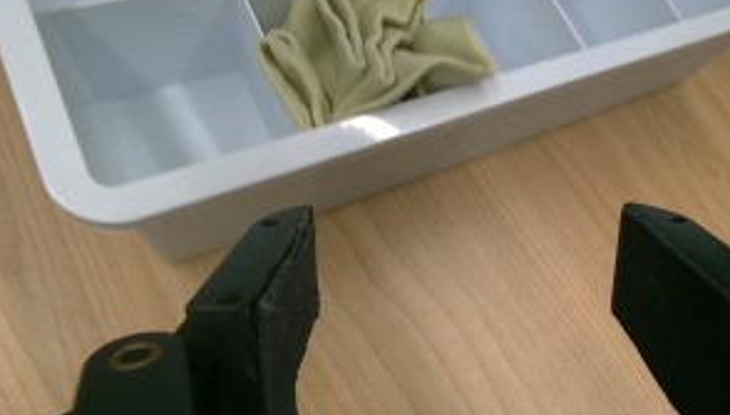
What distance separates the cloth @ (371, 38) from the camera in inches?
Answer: approximately 6.6 inches
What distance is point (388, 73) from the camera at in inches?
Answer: approximately 6.0 inches
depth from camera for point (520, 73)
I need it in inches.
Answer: approximately 6.4 inches
